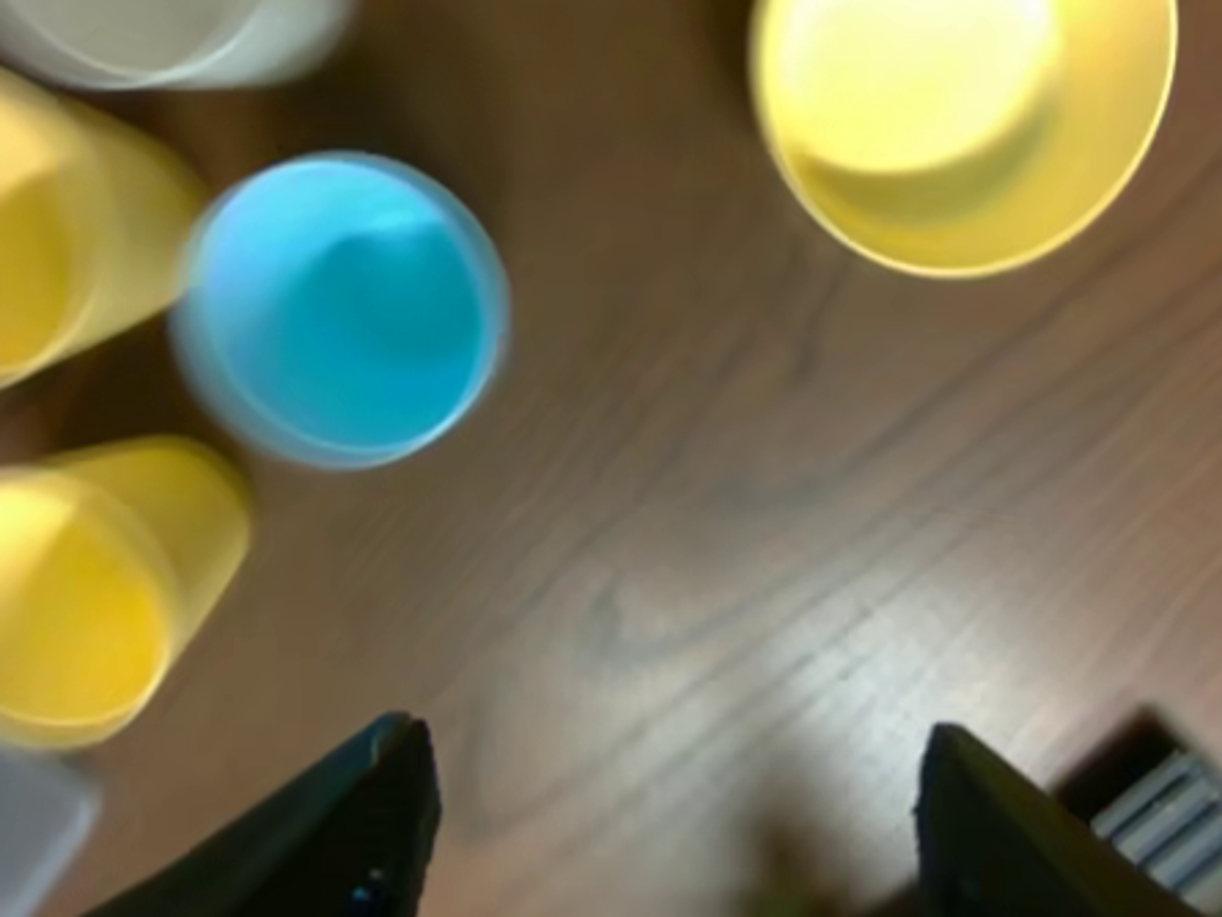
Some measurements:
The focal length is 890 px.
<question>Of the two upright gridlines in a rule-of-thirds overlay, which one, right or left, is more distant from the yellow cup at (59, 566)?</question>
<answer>right</answer>
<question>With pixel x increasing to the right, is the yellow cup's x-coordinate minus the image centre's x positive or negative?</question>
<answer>negative</answer>
